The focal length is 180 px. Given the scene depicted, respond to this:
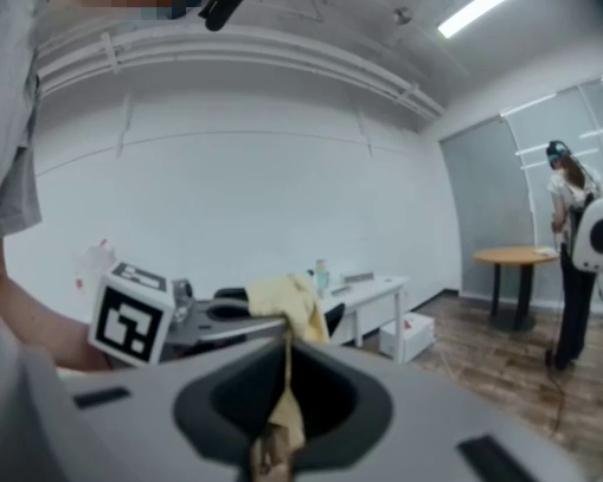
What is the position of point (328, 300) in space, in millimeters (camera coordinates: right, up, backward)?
(169, -360, -1050)

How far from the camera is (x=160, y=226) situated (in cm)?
109.8

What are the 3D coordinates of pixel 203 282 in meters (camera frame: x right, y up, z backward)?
(-0.733, -0.306, -1.196)

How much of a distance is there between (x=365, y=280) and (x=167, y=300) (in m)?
1.372

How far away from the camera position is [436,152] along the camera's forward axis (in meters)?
2.314

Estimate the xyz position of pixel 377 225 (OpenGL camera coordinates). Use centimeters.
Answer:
(82.5, 17.2, -187.9)

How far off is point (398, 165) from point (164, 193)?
8.577ft

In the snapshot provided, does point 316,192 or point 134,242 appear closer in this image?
point 134,242

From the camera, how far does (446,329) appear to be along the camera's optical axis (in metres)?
1.520

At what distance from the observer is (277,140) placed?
4.962 feet

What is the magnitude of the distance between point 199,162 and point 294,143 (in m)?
0.860

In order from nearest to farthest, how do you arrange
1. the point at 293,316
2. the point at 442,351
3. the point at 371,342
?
the point at 293,316 → the point at 442,351 → the point at 371,342

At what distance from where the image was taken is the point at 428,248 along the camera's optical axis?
7.385 feet

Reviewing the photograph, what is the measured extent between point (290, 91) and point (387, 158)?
139.8 cm

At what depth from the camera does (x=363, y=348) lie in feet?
5.107

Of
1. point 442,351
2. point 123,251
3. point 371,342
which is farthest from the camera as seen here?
point 371,342

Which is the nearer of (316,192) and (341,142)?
(316,192)

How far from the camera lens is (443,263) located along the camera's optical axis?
96.36 inches

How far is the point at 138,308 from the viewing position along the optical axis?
94 millimetres

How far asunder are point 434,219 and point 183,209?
3099 mm

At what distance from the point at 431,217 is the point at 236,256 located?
2.670m

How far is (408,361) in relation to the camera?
3.996ft

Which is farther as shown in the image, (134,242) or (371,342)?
(371,342)
